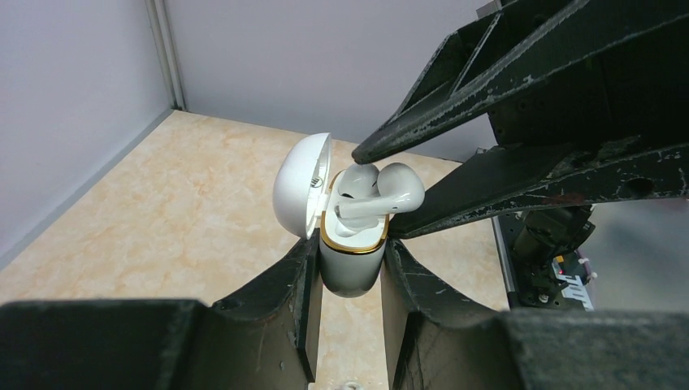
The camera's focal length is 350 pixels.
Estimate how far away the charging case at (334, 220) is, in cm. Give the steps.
True size ≈ 5.2 cm
Opposite edges: (288, 156), (376, 277)
Size in pixels = √((376 - 288)² + (277 - 156)²) = 150 px
Distance from the camera = focal length × true size / size in pixels = 350 × 5.2 / 150 = 12.1 cm
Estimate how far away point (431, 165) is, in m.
0.764
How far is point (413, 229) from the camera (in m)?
0.126
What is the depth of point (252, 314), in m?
0.066
